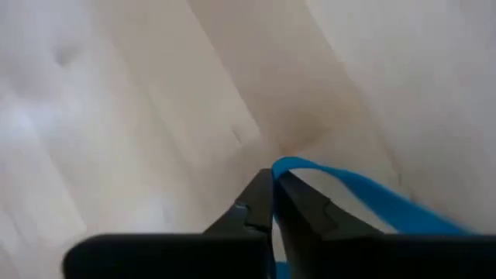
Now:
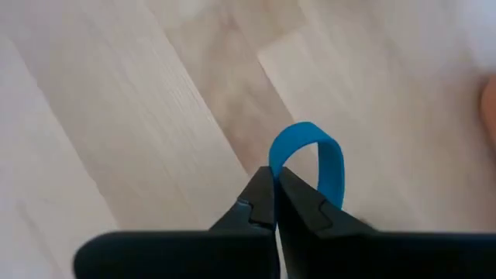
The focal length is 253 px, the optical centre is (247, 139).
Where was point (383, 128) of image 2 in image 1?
out of view
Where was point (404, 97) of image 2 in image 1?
out of view
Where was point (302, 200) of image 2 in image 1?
on the gripper
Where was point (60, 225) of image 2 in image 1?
[157, 51]
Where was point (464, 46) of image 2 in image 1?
out of view
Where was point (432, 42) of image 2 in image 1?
out of view
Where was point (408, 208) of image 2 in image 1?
out of view
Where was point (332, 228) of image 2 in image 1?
on the gripper
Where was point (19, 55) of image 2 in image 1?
out of view
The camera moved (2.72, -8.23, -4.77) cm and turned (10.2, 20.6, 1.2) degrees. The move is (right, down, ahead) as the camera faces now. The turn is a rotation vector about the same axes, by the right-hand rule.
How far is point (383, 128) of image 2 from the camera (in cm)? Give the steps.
Match in image 1: out of view, so can't triangulate
Depth by eye ≈ 18.2 cm
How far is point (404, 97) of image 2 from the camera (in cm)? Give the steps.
Match in image 1: out of view, so can't triangulate
Depth by eye ≈ 18.4 cm
